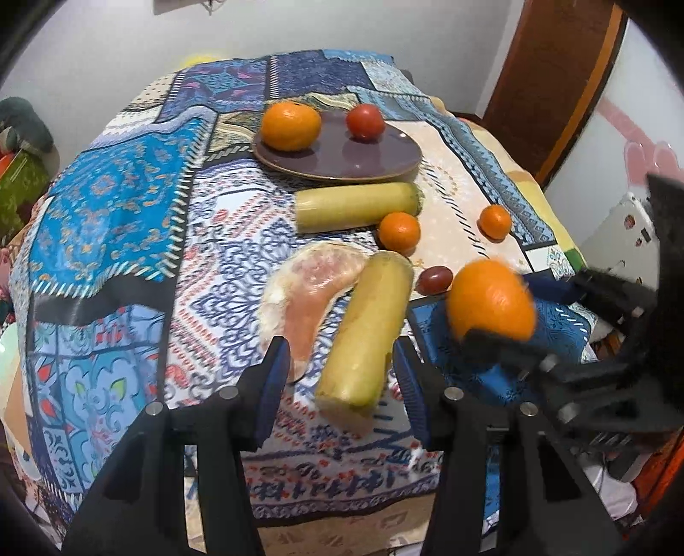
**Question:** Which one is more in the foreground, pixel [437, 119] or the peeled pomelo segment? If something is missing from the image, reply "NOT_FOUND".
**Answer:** Of pixel [437, 119] and the peeled pomelo segment, the camera is closer to the peeled pomelo segment.

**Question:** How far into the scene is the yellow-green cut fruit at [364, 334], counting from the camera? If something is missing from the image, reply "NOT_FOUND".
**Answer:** The yellow-green cut fruit at [364, 334] has a depth from the camera of 5.5 in.

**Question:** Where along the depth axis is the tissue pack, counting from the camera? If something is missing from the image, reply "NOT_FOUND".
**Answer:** NOT_FOUND

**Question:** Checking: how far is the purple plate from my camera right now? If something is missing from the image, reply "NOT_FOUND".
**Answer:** Relative to the camera, the purple plate sits at a depth of 11.0 in.

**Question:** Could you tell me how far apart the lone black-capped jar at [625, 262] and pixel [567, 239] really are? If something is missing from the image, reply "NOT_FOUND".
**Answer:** NOT_FOUND

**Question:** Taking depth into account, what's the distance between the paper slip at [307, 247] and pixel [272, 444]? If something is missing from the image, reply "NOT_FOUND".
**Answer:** NOT_FOUND

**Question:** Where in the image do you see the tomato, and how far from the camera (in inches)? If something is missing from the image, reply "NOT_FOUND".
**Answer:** [364, 122], 11.1 in

